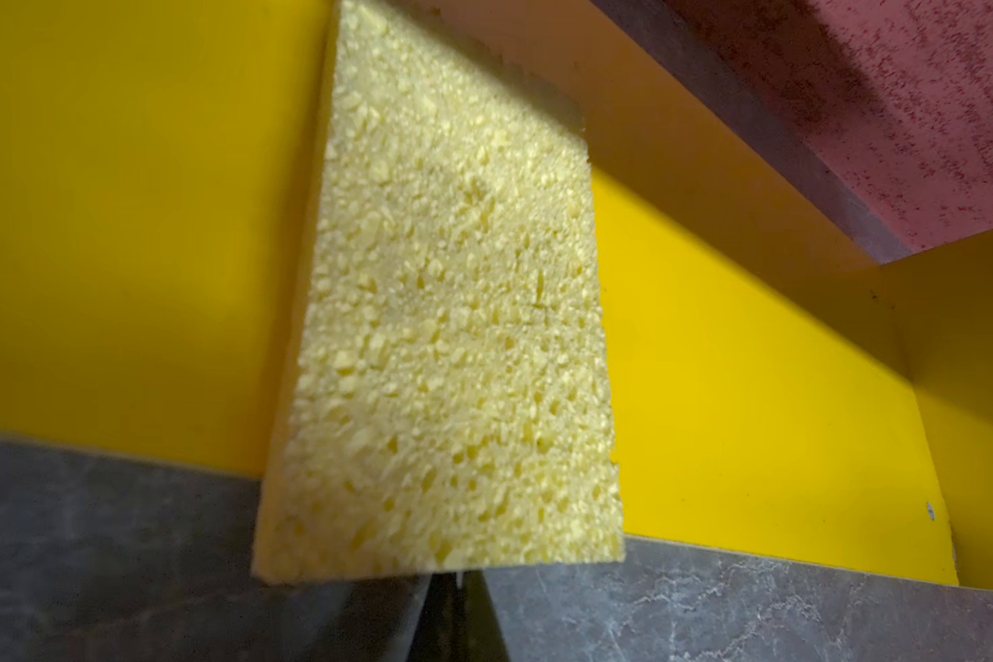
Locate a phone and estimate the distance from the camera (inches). I can't tell, because I don't see any phone.
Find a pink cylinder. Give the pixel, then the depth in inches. I'd need a view that shows the pink cylinder, and this one doesn't.
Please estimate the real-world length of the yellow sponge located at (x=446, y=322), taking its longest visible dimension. Around 4.5 inches.
